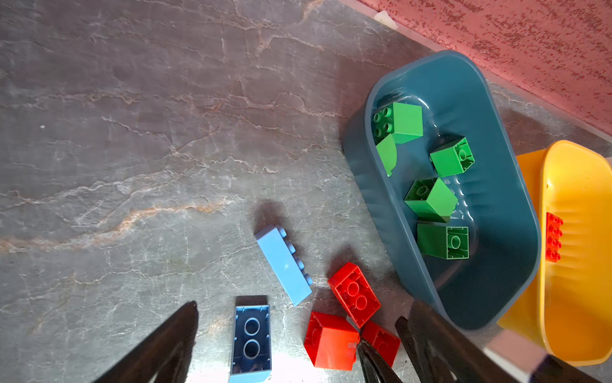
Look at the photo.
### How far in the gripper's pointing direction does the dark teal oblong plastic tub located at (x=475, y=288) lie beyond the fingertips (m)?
About 0.110 m.

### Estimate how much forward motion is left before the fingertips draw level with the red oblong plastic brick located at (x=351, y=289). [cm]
Approx. 9.3 cm.

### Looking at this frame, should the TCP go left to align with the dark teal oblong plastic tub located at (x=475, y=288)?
no

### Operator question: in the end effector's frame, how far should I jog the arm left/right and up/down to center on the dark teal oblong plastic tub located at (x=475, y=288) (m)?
Right by 0.199 m, then down by 0.116 m.

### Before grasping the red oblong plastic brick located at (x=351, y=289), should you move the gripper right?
yes

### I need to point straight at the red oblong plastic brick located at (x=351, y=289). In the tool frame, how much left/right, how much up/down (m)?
Right by 0.051 m, then down by 0.095 m.

